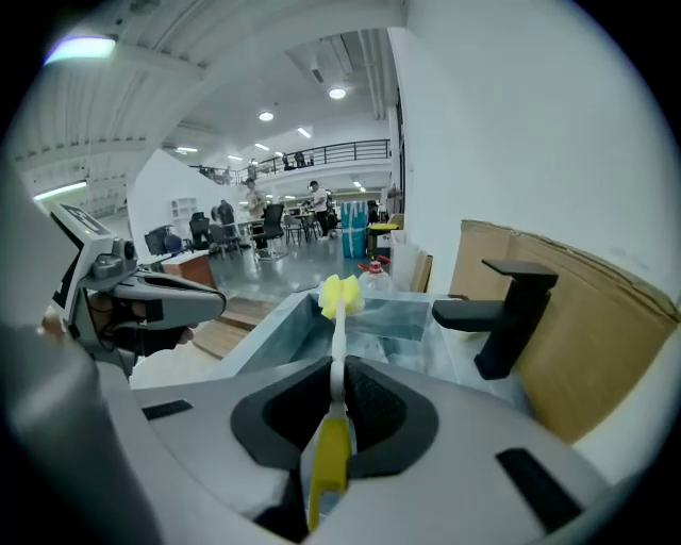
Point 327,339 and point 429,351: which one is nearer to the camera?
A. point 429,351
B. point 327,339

A. point 429,351

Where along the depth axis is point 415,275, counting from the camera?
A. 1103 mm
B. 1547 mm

A. 1103 mm

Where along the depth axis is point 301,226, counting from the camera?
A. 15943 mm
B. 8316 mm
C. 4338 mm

C. 4338 mm

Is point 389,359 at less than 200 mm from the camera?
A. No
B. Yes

A. No

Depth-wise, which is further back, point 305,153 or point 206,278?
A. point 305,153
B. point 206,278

A. point 305,153

